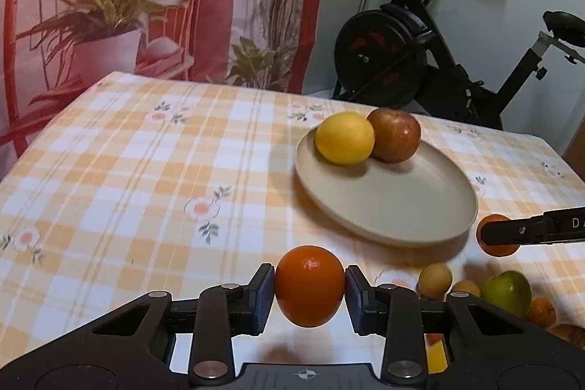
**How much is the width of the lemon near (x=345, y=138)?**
About 2.4 in, judging by the image.

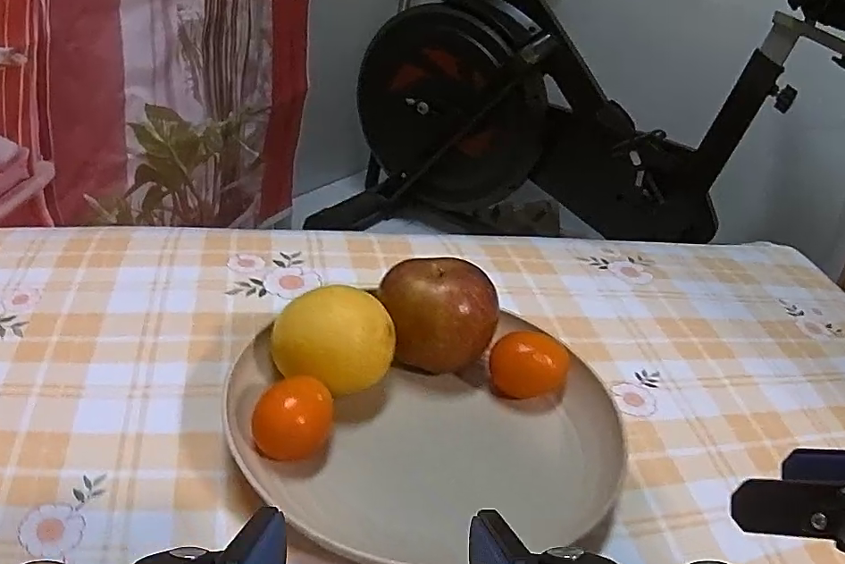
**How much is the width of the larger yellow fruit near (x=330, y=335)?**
About 2.3 in, judging by the image.

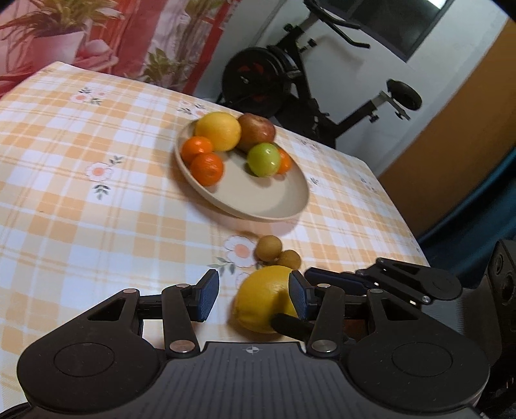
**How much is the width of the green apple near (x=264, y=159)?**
About 1.8 in, judging by the image.

